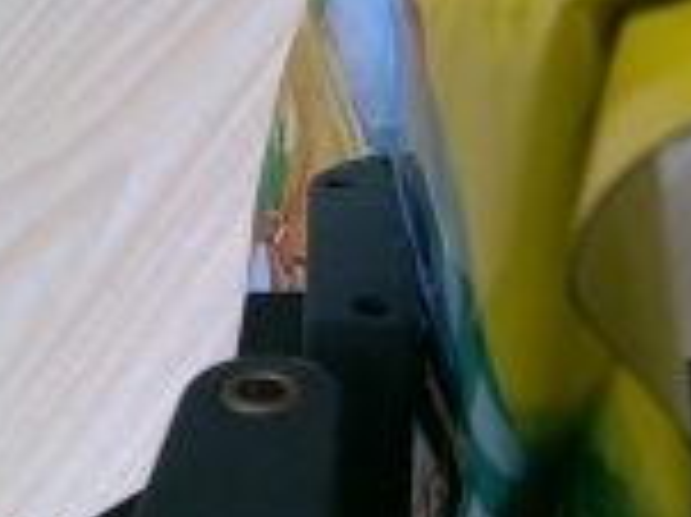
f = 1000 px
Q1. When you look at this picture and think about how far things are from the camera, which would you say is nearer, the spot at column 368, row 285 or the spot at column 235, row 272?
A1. The closer one is the spot at column 368, row 285.

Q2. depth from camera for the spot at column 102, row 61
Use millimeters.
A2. About 243 mm.

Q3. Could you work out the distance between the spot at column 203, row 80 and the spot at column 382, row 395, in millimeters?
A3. About 159 mm, straight-line.

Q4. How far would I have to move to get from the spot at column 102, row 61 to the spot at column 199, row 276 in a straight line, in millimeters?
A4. It comes to 71 mm.

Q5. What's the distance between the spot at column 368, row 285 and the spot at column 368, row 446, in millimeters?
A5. Just about 14 mm.

